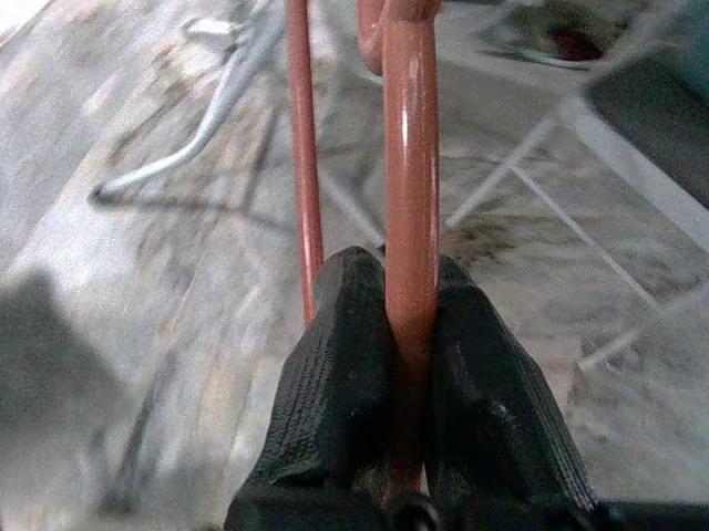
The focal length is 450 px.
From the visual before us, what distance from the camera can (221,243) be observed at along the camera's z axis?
0.91m

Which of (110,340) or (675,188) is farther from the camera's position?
(110,340)

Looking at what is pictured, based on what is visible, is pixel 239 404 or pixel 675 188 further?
pixel 239 404

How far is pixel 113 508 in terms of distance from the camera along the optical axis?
26.73 inches

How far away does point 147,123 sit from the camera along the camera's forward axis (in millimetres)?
1004

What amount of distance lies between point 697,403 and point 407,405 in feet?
3.94

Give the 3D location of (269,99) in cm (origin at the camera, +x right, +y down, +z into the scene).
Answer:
(-20.9, -40.2, 110.9)

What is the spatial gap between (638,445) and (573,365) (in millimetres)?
192

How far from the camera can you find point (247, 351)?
822mm

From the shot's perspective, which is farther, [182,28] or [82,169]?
[182,28]

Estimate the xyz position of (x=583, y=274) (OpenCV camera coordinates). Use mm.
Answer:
(543, 34, 1052)

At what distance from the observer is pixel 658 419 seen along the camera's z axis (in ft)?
3.06

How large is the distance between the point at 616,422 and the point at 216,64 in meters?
1.23

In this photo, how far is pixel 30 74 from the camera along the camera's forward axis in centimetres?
100.4

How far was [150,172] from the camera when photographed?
2.814ft

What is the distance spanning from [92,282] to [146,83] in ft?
1.69

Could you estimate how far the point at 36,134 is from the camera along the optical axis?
939 mm
